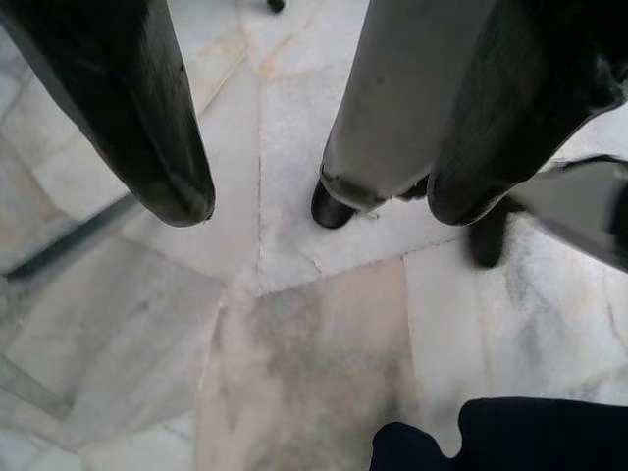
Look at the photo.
Could you check if the floor near (x=294, y=333) is closer to the camera than 30 cm?
no
How far from the spot at pixel (x=183, y=375) is the spot at pixel (x=169, y=329)?
About 7.2 cm.
What's the as-the-crow-flies distance from the spot at pixel (x=114, y=247) to the floor near (x=294, y=333)?
Just about 29.8 cm.
